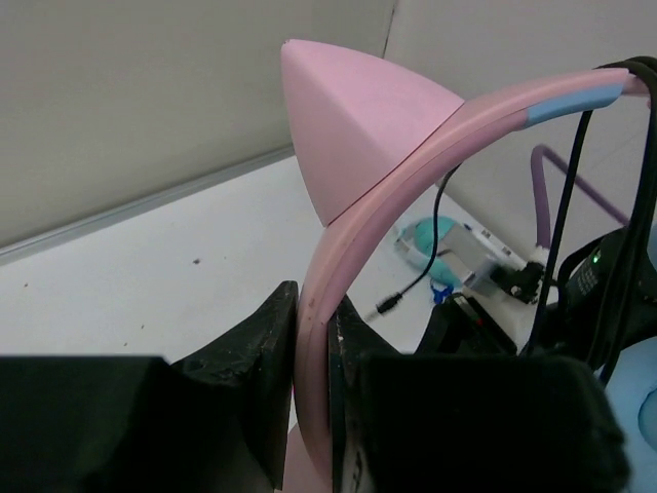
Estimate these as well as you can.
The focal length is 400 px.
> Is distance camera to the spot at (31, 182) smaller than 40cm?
Nope
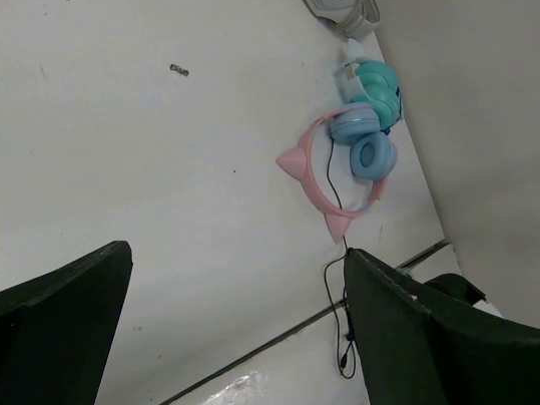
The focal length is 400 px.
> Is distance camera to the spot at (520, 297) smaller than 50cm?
Nope
